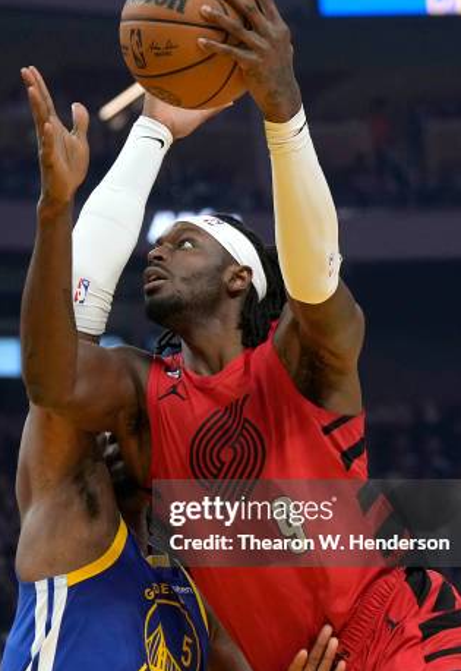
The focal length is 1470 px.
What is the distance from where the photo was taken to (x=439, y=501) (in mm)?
12991

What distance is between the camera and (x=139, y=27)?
13.4ft

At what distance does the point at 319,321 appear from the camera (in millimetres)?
3953

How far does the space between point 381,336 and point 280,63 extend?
68.0 ft

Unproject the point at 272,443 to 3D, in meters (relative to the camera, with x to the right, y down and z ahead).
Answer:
(0.12, 0.31, 4.20)

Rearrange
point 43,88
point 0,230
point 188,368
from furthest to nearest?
point 0,230
point 188,368
point 43,88

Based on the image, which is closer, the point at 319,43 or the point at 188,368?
the point at 188,368

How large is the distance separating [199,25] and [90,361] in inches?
37.5

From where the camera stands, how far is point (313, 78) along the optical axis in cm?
2461

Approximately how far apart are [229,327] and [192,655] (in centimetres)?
99

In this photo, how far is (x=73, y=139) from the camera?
3775 mm

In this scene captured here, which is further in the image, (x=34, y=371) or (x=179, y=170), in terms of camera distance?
(x=179, y=170)

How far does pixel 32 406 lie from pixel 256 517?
2.36 feet

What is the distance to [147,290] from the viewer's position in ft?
14.5

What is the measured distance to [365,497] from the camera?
14.0ft

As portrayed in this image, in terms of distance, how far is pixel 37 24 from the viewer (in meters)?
22.8

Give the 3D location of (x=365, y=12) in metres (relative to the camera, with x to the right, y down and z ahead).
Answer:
(2.10, -5.04, 23.11)

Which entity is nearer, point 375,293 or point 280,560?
point 280,560

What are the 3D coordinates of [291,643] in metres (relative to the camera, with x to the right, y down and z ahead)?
(0.18, 0.89, 4.24)

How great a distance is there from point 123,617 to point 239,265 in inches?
45.5

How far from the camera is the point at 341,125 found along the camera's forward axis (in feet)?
80.3

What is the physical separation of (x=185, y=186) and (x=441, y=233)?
3.90m

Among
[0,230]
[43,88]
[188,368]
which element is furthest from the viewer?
[0,230]
